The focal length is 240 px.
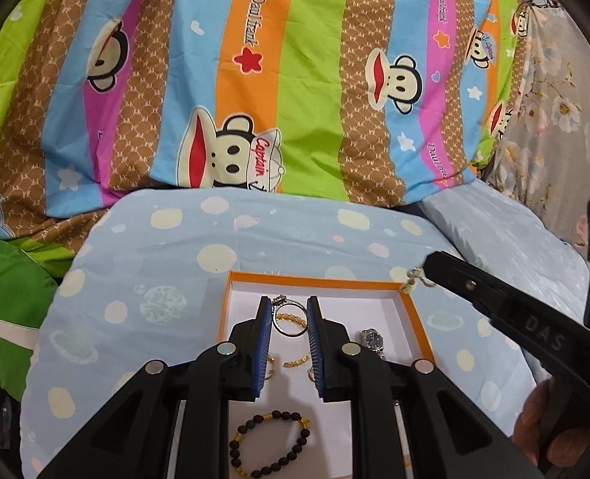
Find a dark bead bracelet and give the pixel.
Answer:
[270,447]

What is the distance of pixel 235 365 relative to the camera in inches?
2.86

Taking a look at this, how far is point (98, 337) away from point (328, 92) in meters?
0.591

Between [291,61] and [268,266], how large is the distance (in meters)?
0.450

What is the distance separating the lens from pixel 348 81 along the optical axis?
47.2 cm

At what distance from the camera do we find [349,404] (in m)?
0.178

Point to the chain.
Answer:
[411,279]

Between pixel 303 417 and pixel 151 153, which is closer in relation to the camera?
pixel 303 417

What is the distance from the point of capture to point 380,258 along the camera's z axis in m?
0.352

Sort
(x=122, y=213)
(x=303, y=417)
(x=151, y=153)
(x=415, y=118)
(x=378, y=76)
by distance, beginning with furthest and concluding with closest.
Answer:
(x=415, y=118) > (x=378, y=76) > (x=151, y=153) > (x=122, y=213) > (x=303, y=417)

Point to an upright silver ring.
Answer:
[286,334]

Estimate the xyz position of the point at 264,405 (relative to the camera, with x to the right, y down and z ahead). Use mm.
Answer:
(-25, 140, 167)

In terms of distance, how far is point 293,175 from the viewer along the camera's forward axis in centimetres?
49.2

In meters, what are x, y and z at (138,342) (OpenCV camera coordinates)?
(-0.149, 0.099, 0.179)

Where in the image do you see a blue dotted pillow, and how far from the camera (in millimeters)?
(163, 260), 263 millimeters

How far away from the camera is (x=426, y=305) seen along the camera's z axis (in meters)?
0.293

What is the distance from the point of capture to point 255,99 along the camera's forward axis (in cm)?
42.1

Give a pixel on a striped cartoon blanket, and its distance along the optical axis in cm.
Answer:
(249,84), 40.6 cm

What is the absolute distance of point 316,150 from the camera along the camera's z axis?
49.6 cm

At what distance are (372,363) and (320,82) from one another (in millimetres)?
555

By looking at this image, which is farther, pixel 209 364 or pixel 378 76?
pixel 378 76

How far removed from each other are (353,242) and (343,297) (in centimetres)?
12.0

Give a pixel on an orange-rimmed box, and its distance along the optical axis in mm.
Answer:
[319, 286], 260 mm
